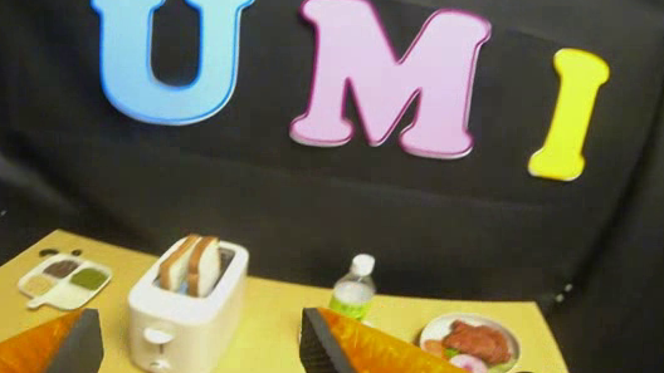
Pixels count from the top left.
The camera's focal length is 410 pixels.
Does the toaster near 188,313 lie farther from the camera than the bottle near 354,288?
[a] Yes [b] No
[b] No
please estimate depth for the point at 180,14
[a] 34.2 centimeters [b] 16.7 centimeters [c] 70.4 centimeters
[c] 70.4 centimeters
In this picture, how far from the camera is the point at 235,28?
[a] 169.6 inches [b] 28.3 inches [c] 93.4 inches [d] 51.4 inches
[b] 28.3 inches
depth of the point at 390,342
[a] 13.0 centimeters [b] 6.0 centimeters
[a] 13.0 centimeters
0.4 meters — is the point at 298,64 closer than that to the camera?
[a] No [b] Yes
[a] No
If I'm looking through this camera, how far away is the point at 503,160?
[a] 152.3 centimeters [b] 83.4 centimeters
[b] 83.4 centimeters
